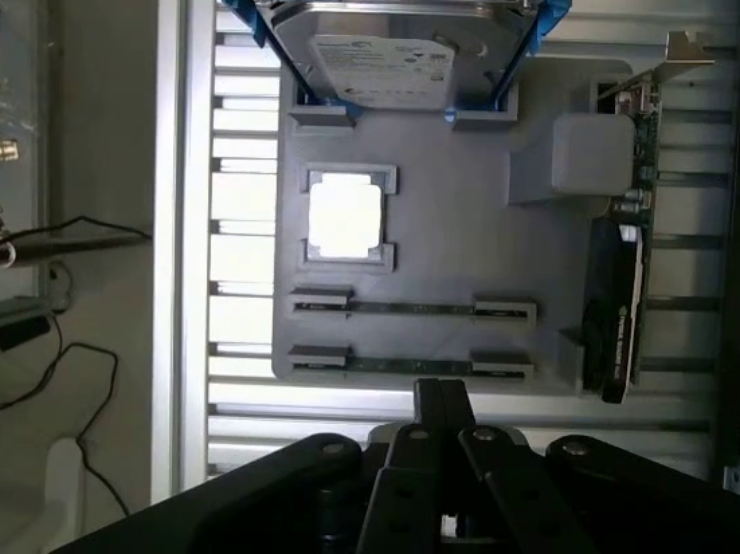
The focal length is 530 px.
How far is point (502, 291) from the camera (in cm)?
32.7
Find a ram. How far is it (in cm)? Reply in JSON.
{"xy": [414, 364], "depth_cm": 32.8}
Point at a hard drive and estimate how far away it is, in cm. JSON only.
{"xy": [394, 59], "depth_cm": 22.9}
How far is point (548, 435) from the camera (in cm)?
33.0
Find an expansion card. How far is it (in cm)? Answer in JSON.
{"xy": [614, 298], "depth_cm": 25.9}
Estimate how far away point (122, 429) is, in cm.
119.2
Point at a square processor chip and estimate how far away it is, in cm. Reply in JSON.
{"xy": [343, 216], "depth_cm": 31.5}
